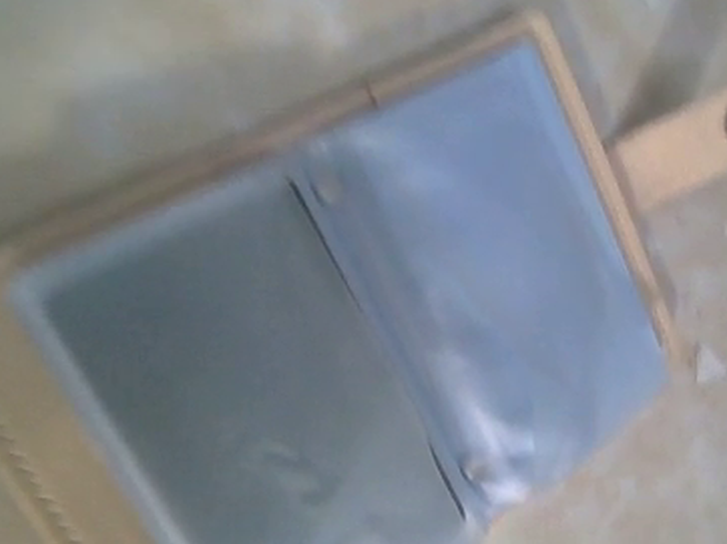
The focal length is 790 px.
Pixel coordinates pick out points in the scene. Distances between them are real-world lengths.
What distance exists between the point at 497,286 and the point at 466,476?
4.5 centimetres

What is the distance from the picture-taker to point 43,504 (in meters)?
0.140

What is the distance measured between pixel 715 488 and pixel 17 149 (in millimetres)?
205

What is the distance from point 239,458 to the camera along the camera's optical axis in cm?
14.8

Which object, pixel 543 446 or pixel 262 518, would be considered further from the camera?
pixel 543 446

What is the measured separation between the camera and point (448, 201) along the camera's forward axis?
18.1cm

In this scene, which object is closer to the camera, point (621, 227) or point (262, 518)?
point (262, 518)

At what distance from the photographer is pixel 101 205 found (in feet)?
0.503

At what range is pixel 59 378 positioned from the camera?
140 millimetres

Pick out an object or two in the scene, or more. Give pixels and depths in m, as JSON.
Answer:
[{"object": "card holder", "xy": [322, 404], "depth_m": 0.158}]

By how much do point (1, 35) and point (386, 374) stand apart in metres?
0.095

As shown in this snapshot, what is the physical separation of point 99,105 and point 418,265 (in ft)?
0.234

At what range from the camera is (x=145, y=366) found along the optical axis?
0.464 feet

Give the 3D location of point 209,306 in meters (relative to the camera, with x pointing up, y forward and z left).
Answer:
(-0.006, 0.149, 0.028)

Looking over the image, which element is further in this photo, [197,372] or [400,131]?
[400,131]

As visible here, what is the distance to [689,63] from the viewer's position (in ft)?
0.806

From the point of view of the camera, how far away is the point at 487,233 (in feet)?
0.610

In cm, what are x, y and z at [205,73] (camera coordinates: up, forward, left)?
(4.0, 16.6, 3.1)
